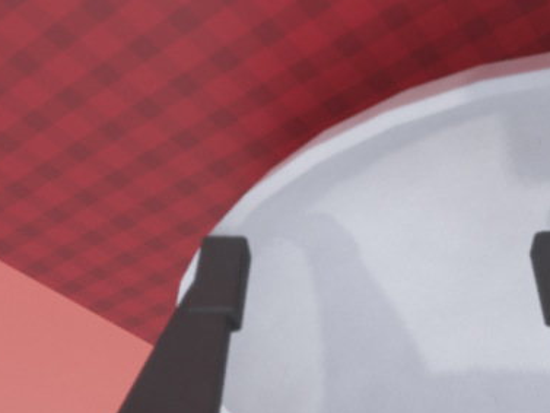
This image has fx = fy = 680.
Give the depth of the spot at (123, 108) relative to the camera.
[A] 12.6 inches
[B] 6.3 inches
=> [B] 6.3 inches
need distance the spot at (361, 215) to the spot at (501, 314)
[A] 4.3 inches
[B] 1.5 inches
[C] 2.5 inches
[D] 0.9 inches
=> [C] 2.5 inches
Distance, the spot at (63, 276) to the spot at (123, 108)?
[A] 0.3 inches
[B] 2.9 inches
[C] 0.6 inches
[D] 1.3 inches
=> [B] 2.9 inches
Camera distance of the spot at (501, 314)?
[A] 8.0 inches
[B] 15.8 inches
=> [A] 8.0 inches
